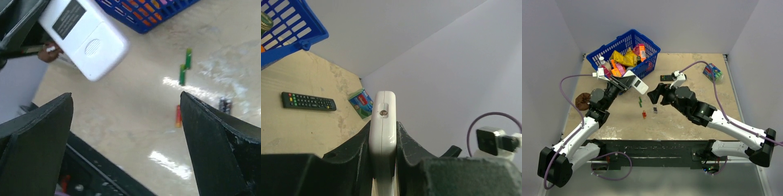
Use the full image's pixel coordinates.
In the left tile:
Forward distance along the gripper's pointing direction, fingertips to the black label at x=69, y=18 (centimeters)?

7.5 cm

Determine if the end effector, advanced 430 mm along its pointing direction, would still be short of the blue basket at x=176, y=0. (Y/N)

N

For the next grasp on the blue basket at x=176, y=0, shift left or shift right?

right

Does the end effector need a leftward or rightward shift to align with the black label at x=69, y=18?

left

